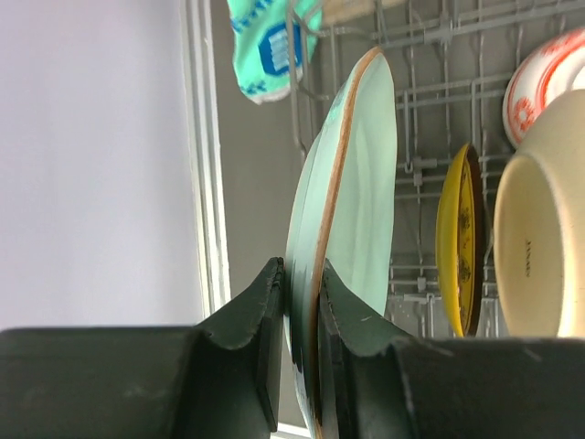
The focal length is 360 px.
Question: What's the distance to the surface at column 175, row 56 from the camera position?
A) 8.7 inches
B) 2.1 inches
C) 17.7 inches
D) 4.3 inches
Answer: C) 17.7 inches

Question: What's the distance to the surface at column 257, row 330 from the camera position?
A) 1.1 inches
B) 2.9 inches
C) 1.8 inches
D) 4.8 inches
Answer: B) 2.9 inches

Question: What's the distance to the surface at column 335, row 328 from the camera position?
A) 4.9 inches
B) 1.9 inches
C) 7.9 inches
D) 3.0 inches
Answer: D) 3.0 inches

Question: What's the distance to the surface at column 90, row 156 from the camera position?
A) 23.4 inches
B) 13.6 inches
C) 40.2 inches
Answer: B) 13.6 inches

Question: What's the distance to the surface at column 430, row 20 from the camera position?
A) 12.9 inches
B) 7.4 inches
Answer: A) 12.9 inches

